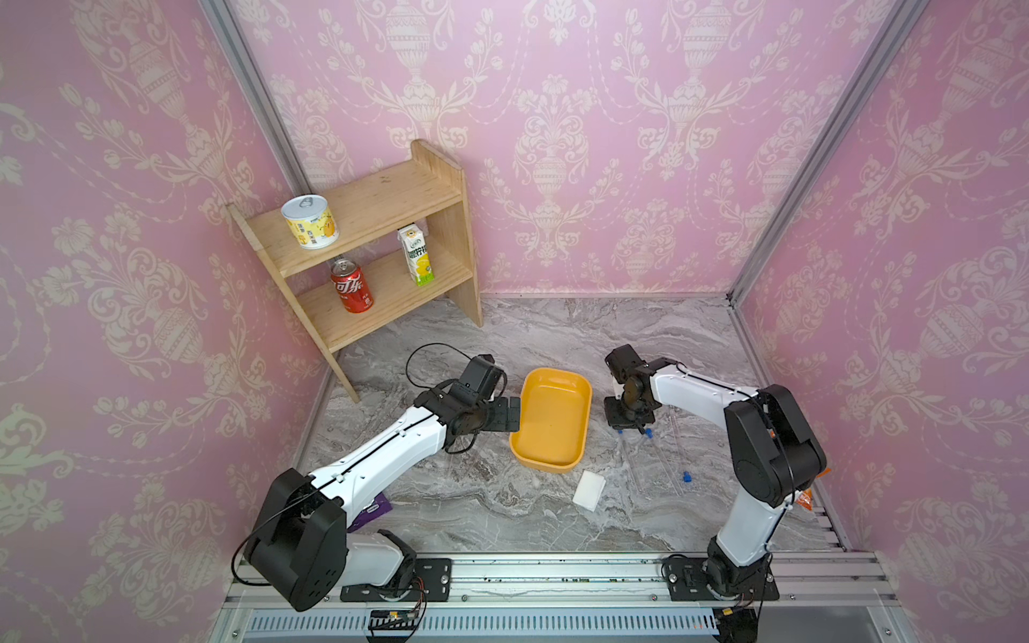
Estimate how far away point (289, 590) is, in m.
0.413
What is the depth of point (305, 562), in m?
0.412
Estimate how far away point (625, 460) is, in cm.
90.5
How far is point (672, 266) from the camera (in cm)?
117.9
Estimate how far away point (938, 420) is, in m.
0.665
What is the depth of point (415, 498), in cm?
85.6
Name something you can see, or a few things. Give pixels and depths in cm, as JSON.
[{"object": "white wiping cloth", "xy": [590, 487], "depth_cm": 86.3}, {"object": "wooden two-tier shelf", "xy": [348, 257], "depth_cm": 115.6}, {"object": "yellow white tin can", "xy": [310, 218], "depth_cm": 67.3}, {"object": "red cola can", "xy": [348, 276], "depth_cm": 82.1}, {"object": "green white juice carton", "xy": [412, 238], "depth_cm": 86.7}, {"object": "aluminium front rail", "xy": [477, 579], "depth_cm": 76.8}]
